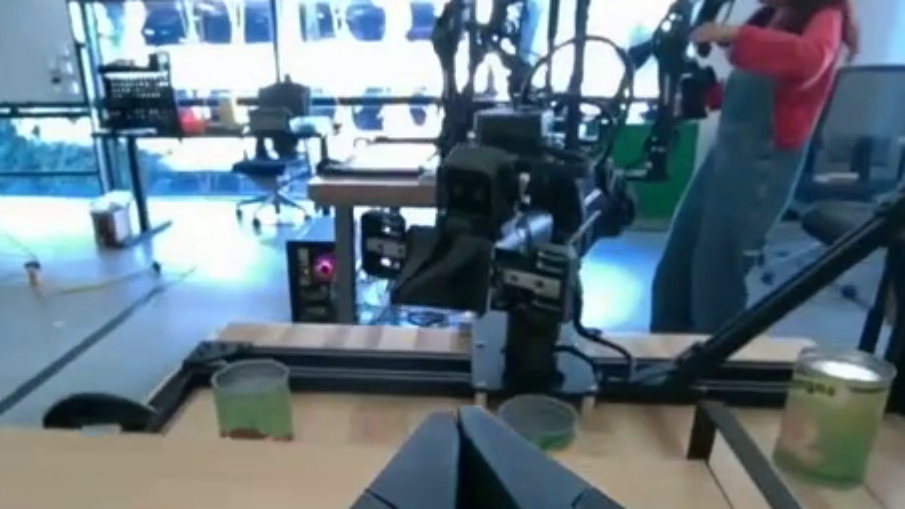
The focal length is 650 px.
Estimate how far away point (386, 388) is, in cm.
65.9
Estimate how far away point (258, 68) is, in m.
3.455
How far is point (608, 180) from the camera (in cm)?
75.5
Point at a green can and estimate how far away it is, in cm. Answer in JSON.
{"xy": [840, 386], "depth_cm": 48.3}
